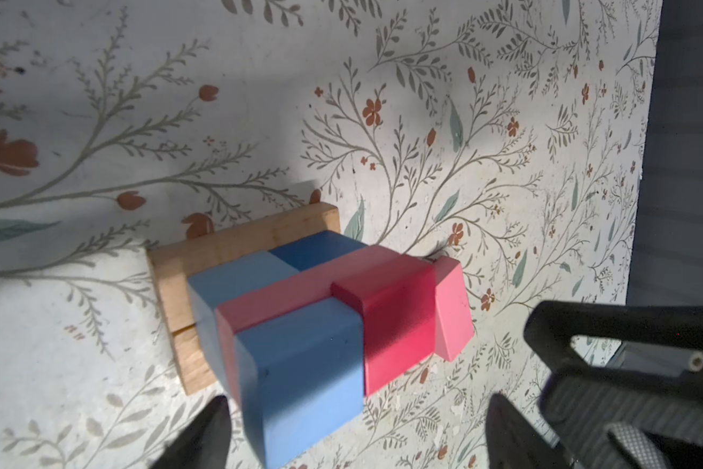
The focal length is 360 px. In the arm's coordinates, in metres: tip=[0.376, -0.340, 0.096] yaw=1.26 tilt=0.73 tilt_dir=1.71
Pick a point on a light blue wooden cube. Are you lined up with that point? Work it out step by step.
Light blue wooden cube: at (301, 353)
Going straight down, the gripper lands at: (345, 410)
Offset right in the image ≈ -0.014 m
Offset up in the image ≈ 0.020 m
Image right, in the arm's axes = (cos(yaw), sin(yaw)) = (cos(1.26), sin(1.26)) = (0.306, 0.952)
Image up, in the arm's axes = (-sin(yaw), cos(yaw)) = (-0.952, 0.306)
Move = offset right × image right + offset up × image up = -0.014 × (0.306, 0.952) + 0.020 × (-0.952, 0.306) = (-0.023, -0.007) m
New position = tip + move = (0.376, -0.340) + (-0.023, -0.007) = (0.353, -0.347) m
Length of the move = √((-0.023)² + (-0.007)²) = 0.024 m
Lined up (within 0.02 m)? 0.024 ≥ 0.02, so no
